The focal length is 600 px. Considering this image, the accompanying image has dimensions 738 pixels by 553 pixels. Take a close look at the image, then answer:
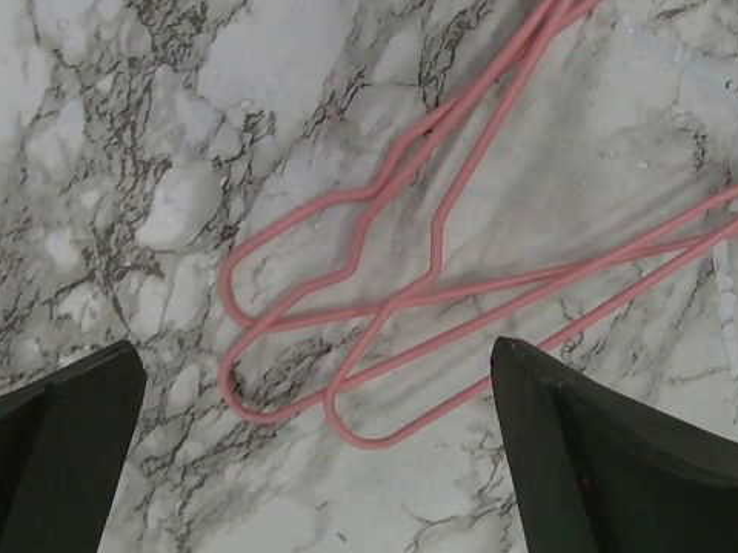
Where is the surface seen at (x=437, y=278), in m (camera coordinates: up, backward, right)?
(-0.001, -0.237, 0.026)

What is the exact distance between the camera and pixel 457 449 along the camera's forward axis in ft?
0.86

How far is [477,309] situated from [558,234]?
43 millimetres

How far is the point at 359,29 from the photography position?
207mm

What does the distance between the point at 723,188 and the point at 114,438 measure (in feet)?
0.75

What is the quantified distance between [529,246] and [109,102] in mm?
163

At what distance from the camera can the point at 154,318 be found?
0.23 m

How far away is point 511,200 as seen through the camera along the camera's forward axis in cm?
22.9

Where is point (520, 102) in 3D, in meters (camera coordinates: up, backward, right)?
(0.063, -0.218, 0.054)

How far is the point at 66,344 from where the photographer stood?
23.5cm

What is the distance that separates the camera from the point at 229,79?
0.21 meters

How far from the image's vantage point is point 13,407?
0.10 metres

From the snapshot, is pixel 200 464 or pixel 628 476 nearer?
pixel 628 476

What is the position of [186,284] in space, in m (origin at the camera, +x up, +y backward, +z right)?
(-0.003, -0.230, -0.071)

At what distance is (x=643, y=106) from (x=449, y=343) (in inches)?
4.49

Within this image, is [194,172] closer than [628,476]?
No

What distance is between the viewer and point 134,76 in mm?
206

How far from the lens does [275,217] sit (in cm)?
22.5

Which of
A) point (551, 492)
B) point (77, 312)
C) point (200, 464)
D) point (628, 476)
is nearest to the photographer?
point (628, 476)

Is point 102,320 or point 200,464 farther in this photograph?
point 200,464

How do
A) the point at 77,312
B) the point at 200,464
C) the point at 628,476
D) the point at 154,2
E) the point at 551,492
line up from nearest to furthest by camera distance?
the point at 628,476 < the point at 551,492 < the point at 154,2 < the point at 77,312 < the point at 200,464

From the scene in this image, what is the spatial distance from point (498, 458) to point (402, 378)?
5.9cm

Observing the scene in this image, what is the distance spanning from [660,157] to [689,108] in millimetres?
20
